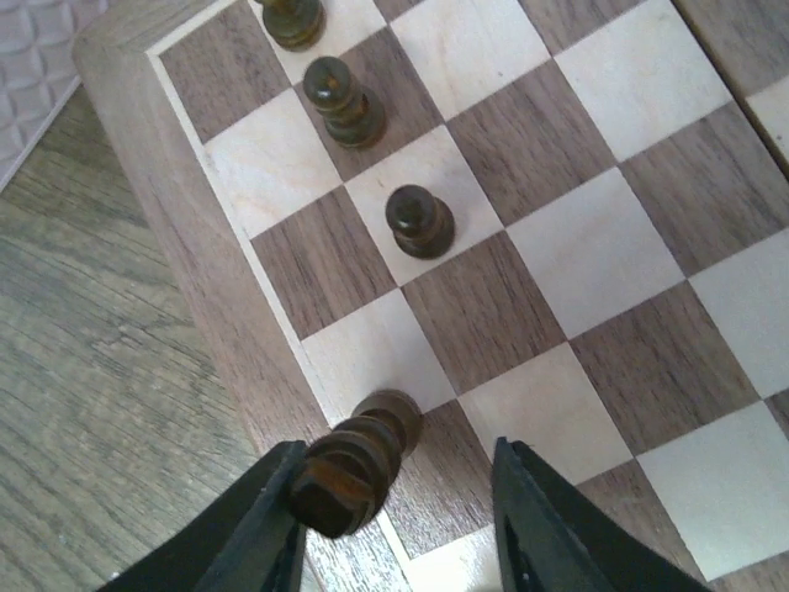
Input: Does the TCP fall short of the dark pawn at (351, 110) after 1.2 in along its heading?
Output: Yes
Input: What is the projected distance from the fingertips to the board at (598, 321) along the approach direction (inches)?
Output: Around 1.1 in
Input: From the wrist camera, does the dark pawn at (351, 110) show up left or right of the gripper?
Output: Left
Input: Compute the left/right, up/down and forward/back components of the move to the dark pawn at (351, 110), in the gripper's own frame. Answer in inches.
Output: Left 0.4 in; up 2.5 in; forward 1.6 in
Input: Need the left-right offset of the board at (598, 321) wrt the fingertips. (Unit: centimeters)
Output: Right 4.6 cm
